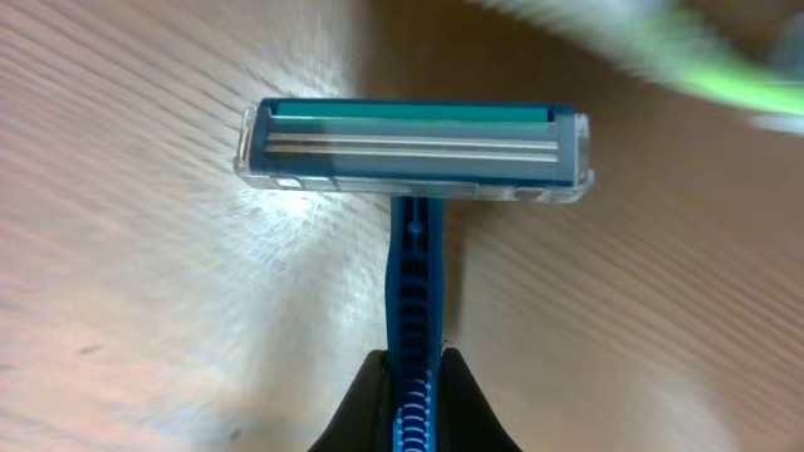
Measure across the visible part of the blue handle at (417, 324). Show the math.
Physical size ~ 1.0 cm
Endpoints: (387, 324), (441, 324)
Size in pixels = 441 - 387 = 54 px
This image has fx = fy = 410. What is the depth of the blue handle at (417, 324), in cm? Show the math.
Depth = focal length * physical size / size in pixels = 410 * 1.0 / 54 = 7.6 cm
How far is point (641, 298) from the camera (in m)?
0.123
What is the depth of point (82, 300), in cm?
13.2
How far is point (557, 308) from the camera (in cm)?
12.6
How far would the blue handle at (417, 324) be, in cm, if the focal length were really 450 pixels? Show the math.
Depth = focal length * physical size / size in pixels = 450 * 1.0 / 54 = 8.3 cm
